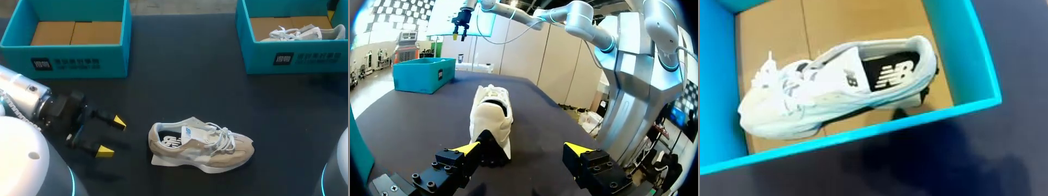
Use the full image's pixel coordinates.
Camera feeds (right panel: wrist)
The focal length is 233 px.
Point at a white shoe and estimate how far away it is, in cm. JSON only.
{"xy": [834, 88], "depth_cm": 25.2}
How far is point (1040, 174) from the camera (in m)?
0.364
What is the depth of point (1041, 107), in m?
0.364
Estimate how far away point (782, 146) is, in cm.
35.6
